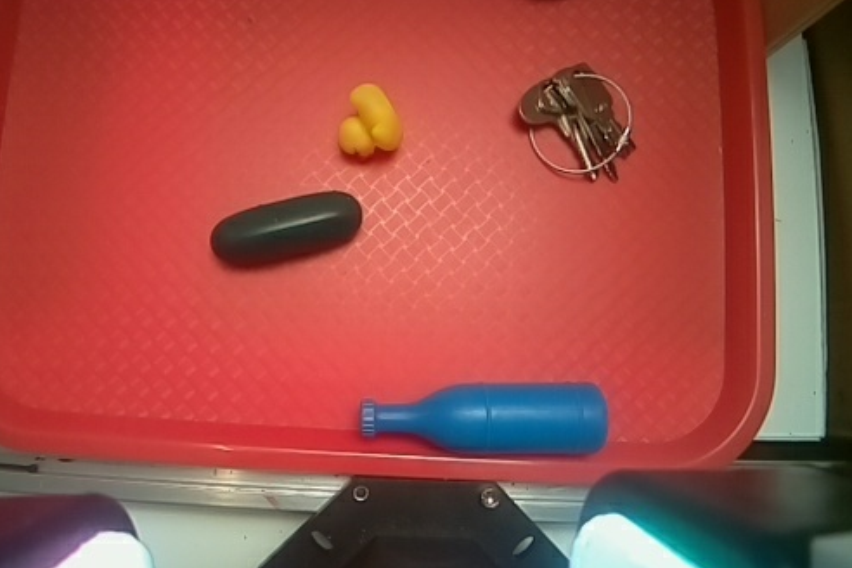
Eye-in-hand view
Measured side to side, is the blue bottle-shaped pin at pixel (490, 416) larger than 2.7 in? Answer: No.
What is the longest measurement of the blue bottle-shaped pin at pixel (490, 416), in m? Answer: Roughly 0.120 m.
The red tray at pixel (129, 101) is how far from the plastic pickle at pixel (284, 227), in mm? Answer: Close to 122 mm.
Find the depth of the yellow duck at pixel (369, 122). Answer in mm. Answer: About 304 mm.
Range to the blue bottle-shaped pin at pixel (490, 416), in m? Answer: Roughly 0.273 m from the viewpoint.
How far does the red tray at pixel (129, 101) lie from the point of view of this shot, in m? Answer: About 0.320 m from the camera.
